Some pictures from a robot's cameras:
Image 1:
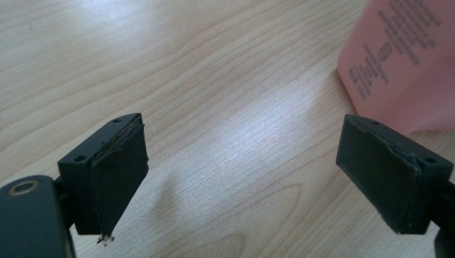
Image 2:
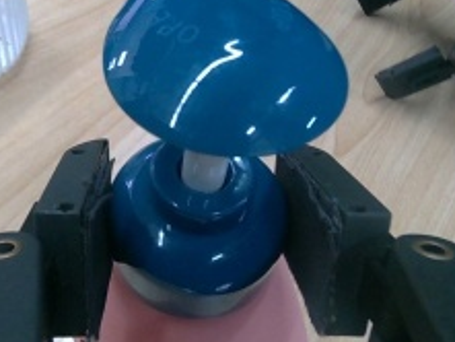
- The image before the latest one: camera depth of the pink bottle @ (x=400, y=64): 103 mm
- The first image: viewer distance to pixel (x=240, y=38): 174 mm
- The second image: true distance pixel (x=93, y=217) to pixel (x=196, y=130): 29 mm
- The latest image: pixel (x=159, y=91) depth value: 67 mm
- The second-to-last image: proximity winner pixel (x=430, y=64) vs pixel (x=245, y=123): pixel (x=430, y=64)
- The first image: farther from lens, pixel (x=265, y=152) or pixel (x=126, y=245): pixel (x=265, y=152)
